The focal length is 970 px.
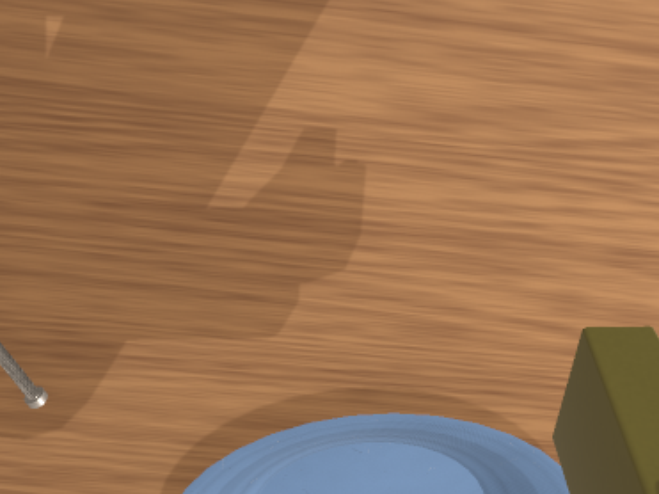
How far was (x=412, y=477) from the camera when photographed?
15.07 inches

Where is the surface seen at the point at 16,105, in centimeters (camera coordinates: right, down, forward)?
(-8.9, -4.0, 26.9)

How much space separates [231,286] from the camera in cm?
31.8

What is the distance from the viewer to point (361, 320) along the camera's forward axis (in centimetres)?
33.2

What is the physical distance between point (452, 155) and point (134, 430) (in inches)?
6.40

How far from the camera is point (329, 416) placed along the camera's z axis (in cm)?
36.3

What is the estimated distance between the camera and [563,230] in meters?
0.312

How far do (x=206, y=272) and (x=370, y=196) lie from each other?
5.9 centimetres

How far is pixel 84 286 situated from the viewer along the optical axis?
31.4 cm

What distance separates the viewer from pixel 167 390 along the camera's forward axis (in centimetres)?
34.8

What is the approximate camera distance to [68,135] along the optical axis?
276 millimetres

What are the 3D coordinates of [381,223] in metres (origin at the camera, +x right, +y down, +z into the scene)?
(0.016, -0.008, 0.305)
